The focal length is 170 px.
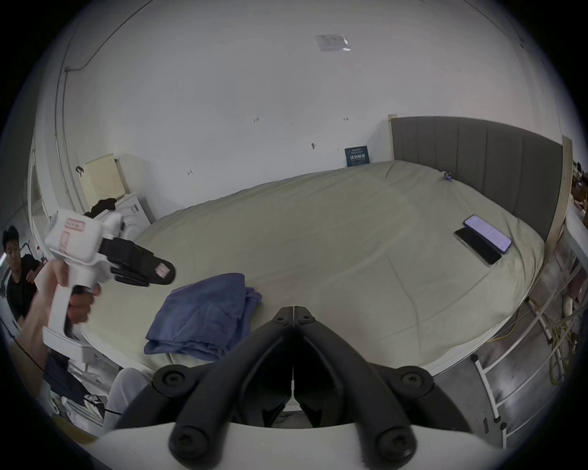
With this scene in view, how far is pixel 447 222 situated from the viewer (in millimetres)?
365

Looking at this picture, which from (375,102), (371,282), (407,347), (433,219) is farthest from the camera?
(375,102)

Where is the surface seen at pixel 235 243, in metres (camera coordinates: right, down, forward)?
(-0.190, 0.027, 0.541)

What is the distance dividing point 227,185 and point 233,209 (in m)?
0.529

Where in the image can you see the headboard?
[477,159]

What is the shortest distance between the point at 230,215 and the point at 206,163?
699mm

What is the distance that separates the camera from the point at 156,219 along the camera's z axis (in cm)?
139.4

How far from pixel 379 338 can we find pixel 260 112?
1.310 m

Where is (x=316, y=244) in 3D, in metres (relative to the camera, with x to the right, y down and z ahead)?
(0.057, 0.023, 0.442)

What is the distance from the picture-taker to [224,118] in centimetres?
98.7

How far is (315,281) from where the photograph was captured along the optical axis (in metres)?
0.342

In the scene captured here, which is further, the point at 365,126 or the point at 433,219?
the point at 365,126

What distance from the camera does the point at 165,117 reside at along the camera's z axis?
0.920m

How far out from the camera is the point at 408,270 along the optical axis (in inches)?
11.81

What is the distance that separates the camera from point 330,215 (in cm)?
54.4

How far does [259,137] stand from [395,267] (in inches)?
45.73

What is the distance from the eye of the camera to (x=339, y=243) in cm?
42.4

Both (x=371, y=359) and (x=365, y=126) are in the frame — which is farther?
(x=365, y=126)
